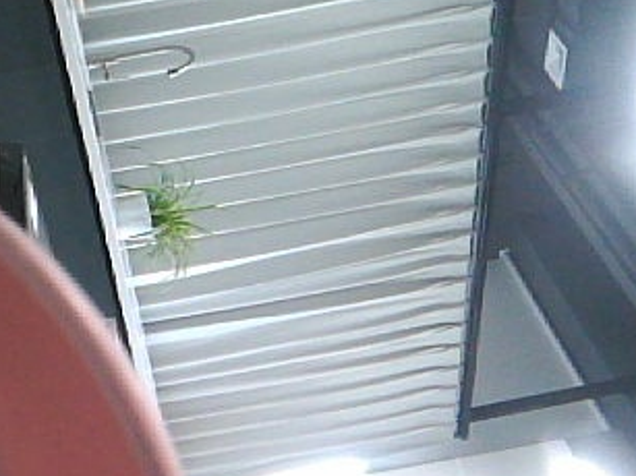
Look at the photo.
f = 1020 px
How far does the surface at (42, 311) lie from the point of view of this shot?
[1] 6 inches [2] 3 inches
1

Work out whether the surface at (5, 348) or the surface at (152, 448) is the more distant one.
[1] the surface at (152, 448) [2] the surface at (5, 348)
2

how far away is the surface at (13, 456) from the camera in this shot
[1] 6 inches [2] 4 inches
1

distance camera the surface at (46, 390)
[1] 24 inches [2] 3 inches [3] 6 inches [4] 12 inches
3

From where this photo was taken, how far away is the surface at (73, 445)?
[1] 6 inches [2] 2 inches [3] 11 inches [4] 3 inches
1

